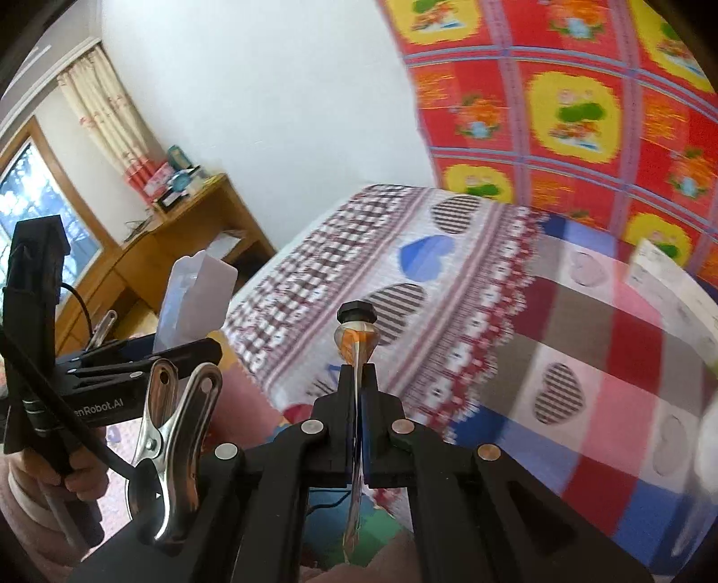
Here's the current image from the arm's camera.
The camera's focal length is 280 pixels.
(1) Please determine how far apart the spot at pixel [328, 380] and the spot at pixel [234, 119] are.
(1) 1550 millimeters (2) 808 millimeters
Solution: 2
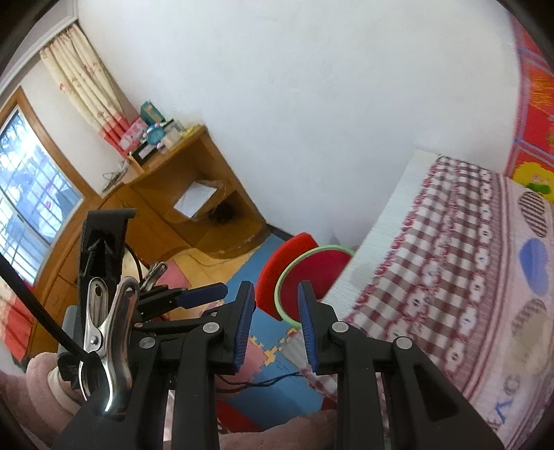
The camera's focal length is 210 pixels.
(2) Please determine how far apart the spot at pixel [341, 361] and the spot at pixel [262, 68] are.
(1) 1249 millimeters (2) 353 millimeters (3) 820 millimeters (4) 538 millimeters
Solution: 4
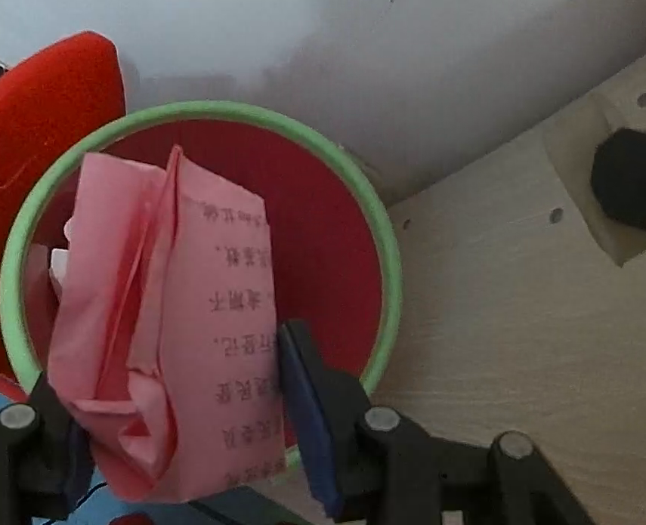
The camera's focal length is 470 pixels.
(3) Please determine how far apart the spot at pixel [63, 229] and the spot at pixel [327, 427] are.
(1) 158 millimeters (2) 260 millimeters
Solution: 2
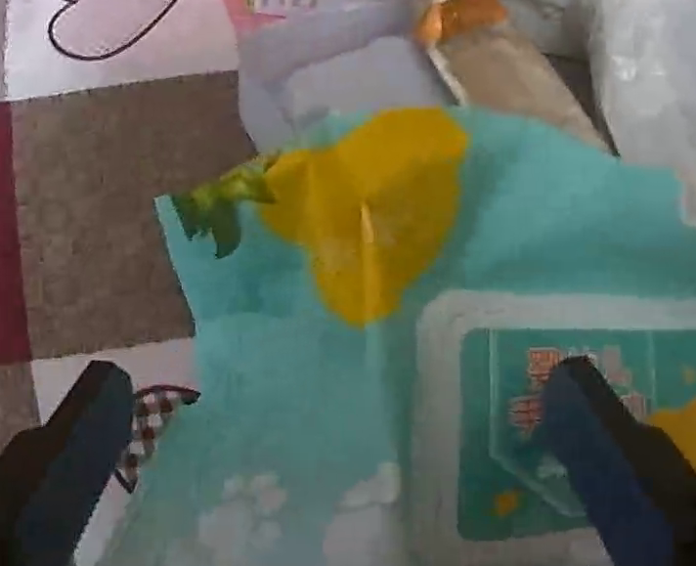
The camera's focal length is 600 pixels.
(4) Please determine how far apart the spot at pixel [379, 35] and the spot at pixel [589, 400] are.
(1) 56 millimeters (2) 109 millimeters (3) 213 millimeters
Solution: 2
